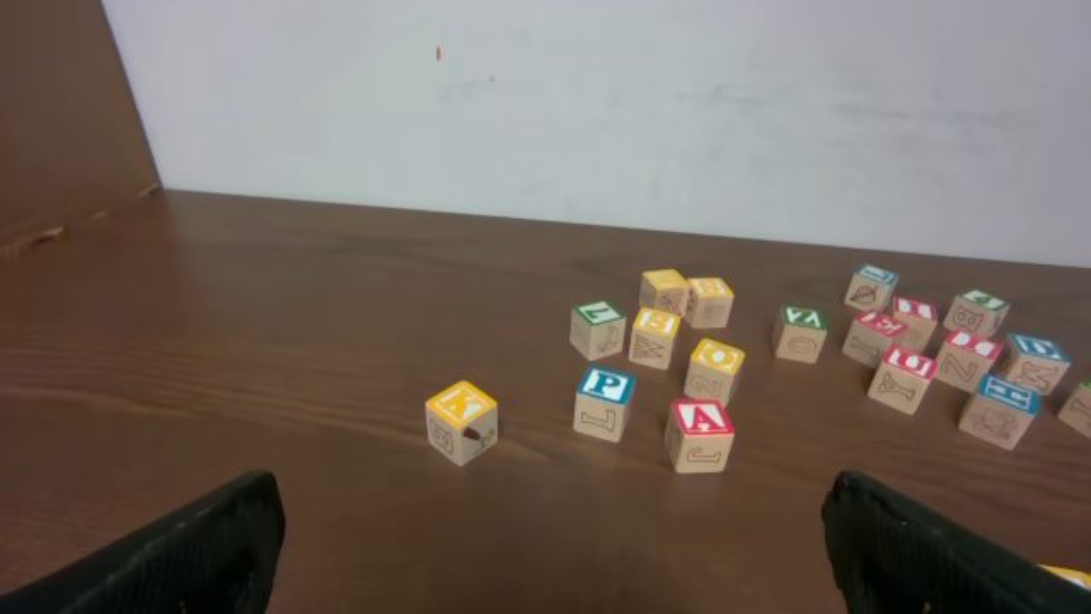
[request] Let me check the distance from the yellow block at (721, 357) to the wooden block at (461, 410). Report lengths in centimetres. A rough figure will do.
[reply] 17 cm
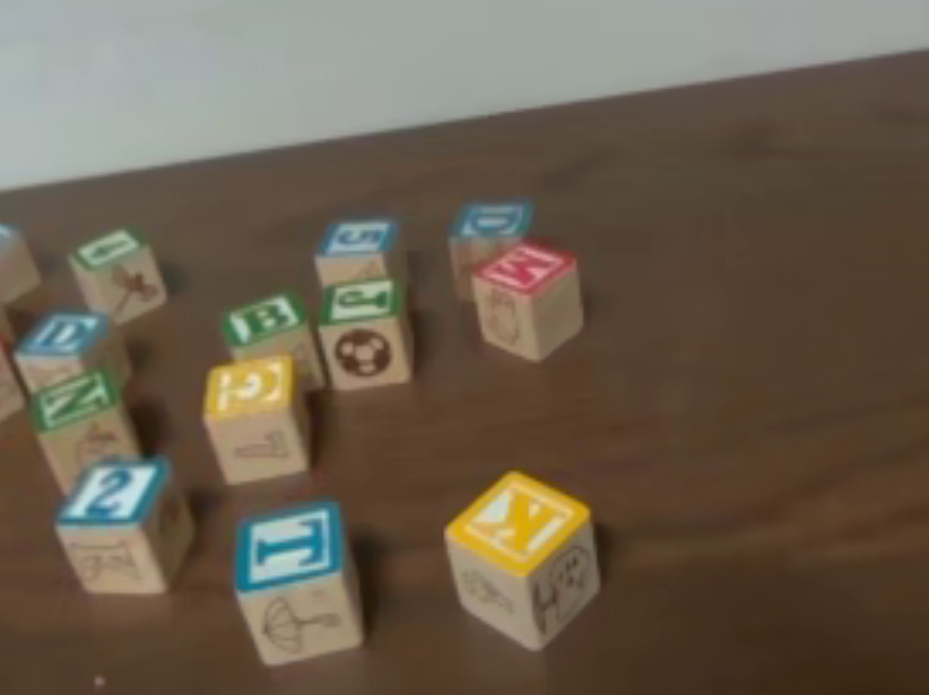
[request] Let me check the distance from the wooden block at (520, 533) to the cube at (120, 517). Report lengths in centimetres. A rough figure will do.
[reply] 12 cm
